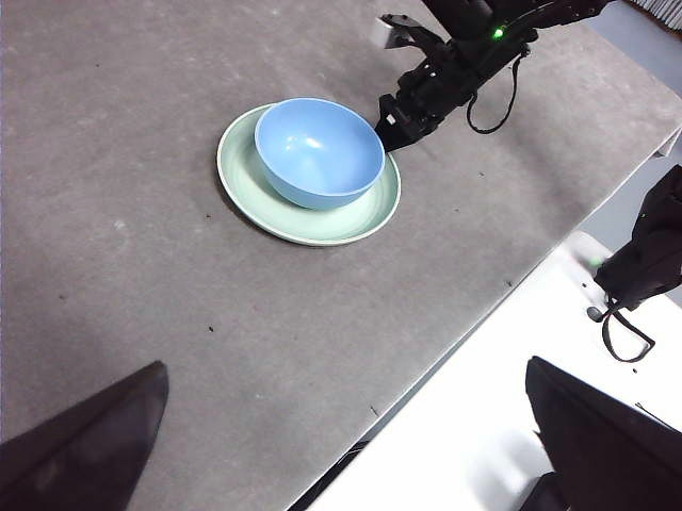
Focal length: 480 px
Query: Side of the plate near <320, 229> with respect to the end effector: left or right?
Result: left
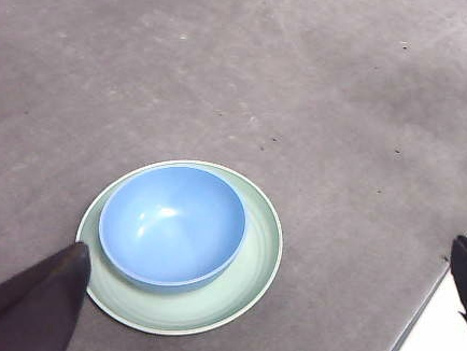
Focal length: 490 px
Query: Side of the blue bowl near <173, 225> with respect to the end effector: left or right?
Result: left
